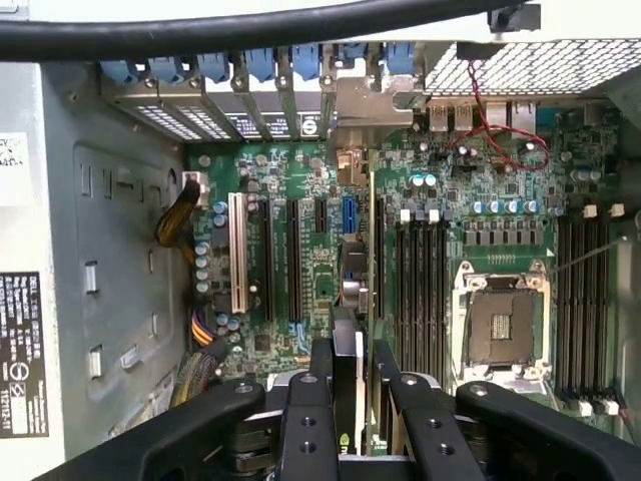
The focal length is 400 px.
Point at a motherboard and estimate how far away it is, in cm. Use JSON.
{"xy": [482, 300], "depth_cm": 29.8}
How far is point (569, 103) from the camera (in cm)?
27.1
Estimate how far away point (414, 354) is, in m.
0.30
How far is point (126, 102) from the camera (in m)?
0.19
